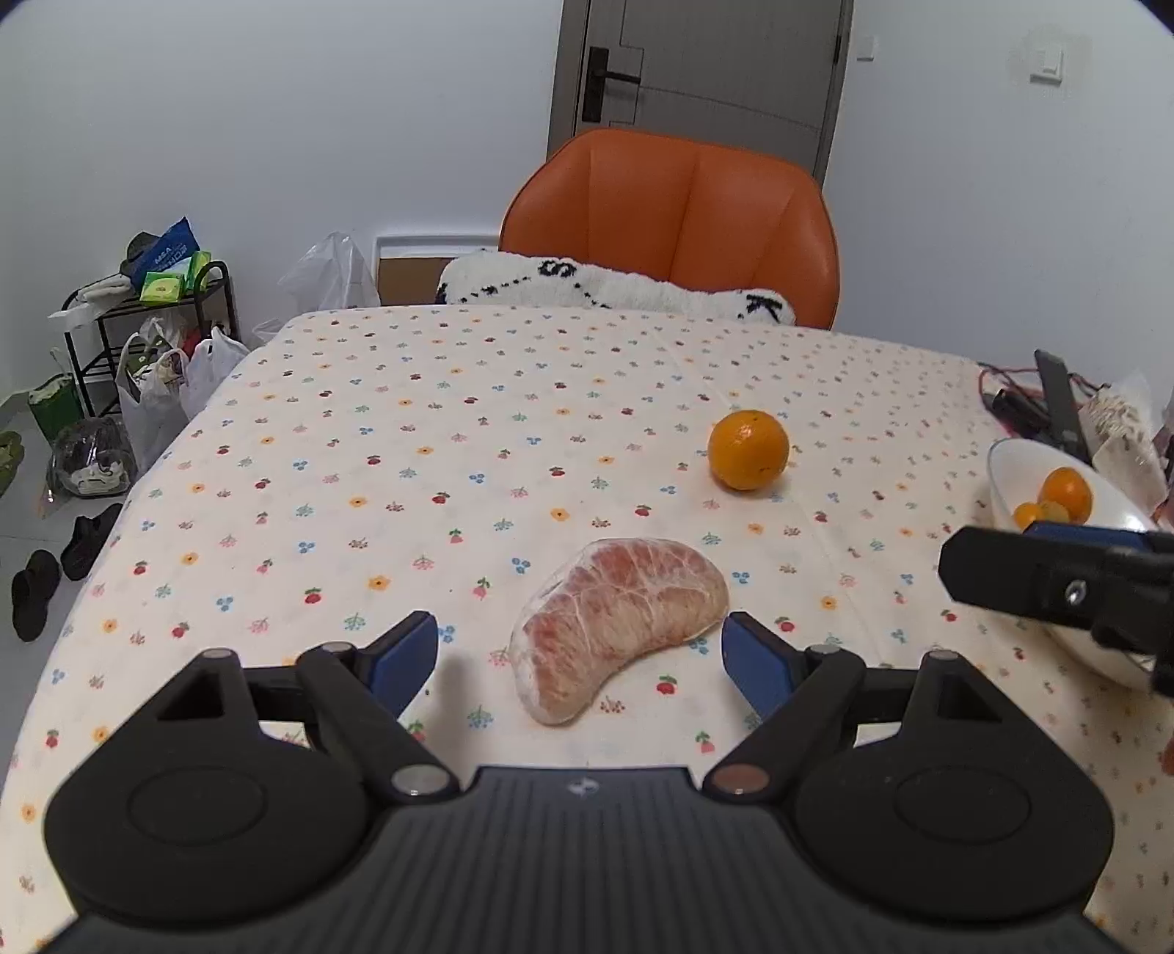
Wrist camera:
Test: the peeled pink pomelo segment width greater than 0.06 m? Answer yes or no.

No.

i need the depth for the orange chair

0.718 m.

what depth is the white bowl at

0.265 m.

